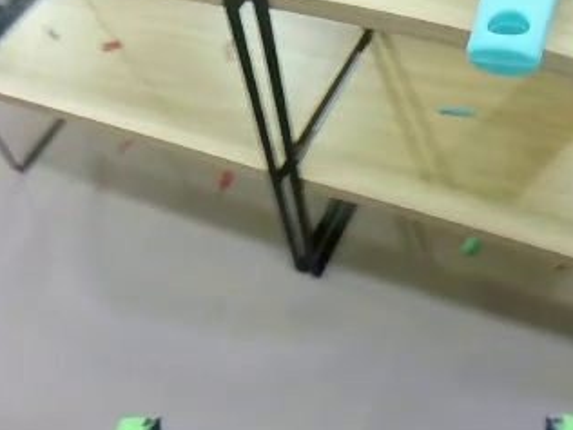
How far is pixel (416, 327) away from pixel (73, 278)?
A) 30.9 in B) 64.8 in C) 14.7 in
C
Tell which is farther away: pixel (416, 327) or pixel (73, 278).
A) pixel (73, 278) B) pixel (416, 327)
A
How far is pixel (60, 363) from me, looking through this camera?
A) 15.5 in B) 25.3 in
B
